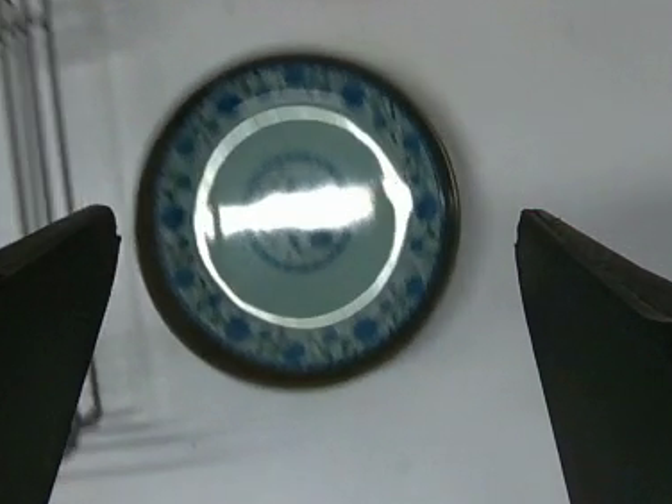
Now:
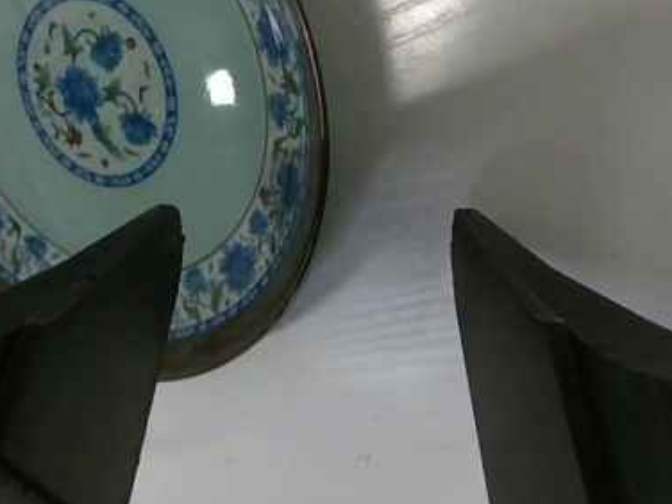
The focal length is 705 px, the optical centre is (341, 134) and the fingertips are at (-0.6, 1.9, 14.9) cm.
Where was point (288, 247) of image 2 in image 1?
[409, 318]
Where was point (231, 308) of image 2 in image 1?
[358, 353]
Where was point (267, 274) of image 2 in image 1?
[389, 335]
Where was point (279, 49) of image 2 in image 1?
[429, 214]
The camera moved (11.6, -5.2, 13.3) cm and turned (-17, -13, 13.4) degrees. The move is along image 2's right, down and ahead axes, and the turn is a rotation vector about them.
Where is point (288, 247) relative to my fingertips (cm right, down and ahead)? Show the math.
Same point in image 1: (409, 318)
Lens distortion: small
With the camera's turn undone = (409, 318) rotated by (17, 13, -13.4) degrees = (590, 69)
Disparity in x = 590 − 288 = 302 px
Pixels from centre = 590 − 341 = 249 px
Depth = (focal length × move right − pixels from centre × move ahead) / disparity = (705 × 11.6 − 249 × 13.3) / 302 = (8178 − 3311.7) / 302 = 4866.3 / 302 = 16.1 cm
Right of the camera = (x − centre x) × depth / focal length = (288 − 341) × 16.1 / 705 = -1.2 cm
Down from the camera = (y − centre y) × depth / focal length = (247 − 134) × 16.1 / 705 = 2.6 cm
Offset = (right, down, depth) − fingertips = (-1.2, 2.6, 16.1) − (-0.6, 1.9, 14.9) = (-0.6, 0.7, 1.2) cm
Would the fingertips close on that exact spot? maybe
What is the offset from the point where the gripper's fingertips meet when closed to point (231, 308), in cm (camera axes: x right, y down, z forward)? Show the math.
Same point in image 1: (358, 353)
Lens distortion: small
With the camera's turn undone = (358, 353) rotated by (17, 13, -13.4) degrees = (543, 114)
Disparity in x = 543 − 231 = 312 px
Pixels from centre = 543 − 341 = 202 px
Depth = (focal length × move right − pixels from centre × move ahead) / disparity = (705 × 11.6 − 202 × 13.3) / 312 = (8178 − 2686.6) / 312 = 5491.4 / 312 = 17.6 cm
Right of the camera = (x − centre x) × depth / focal length = (231 − 341) × 17.6 / 705 = -2.7 cm
Down from the camera = (y − centre y) × depth / focal length = (308 − 134) × 17.6 / 705 = 4.3 cm
Offset = (right, down, depth) − fingertips = (-2.7, 4.3, 17.6) − (-0.6, 1.9, 14.9) = (-2.1, 2.4, 2.7) cm
Would the fingertips close on that exact spot? no
